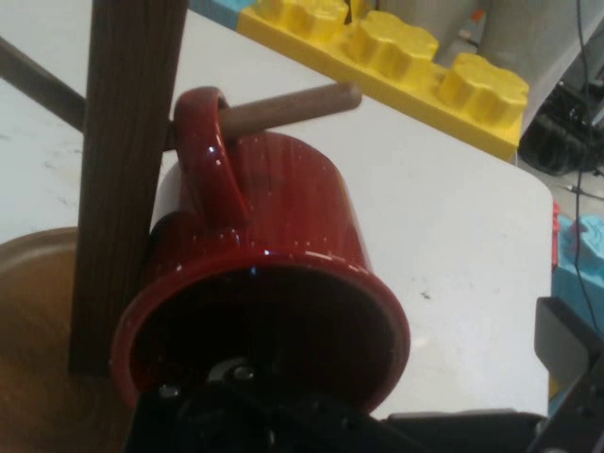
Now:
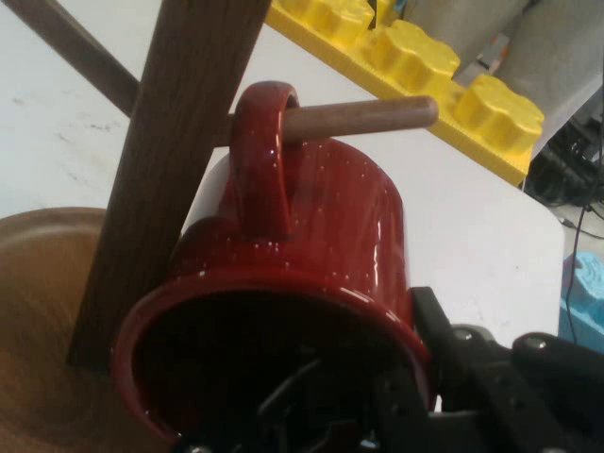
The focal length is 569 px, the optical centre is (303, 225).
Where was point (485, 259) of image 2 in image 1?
[472, 231]
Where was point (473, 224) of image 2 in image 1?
[458, 199]
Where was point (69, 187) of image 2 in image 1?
[59, 210]
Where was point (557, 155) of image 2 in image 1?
[556, 123]
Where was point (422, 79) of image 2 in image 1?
[402, 66]
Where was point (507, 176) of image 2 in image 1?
[496, 151]
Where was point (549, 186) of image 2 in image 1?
[553, 155]
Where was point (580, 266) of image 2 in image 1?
[586, 230]
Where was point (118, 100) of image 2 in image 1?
[71, 120]
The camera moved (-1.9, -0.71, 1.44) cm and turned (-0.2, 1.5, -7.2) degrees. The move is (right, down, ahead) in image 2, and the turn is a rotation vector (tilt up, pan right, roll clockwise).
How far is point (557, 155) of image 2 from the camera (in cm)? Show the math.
Same point in image 1: (556, 123)
Lens distortion: small
Corrected for the turn = (556, 123) rotated by (0.2, -1.5, 7.2) degrees = (549, 153)
Disparity in x = 549 − 557 = -8 px, too small to triangulate
Depth ≈ 182.4 cm
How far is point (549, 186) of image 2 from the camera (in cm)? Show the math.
Same point in image 1: (553, 155)
Lens distortion: small
Corrected for the turn = (553, 155) rotated by (0.2, -1.5, 7.2) degrees = (542, 184)
Disparity in x = 542 − 549 = -7 px, too small to triangulate
Depth ≈ 184.8 cm
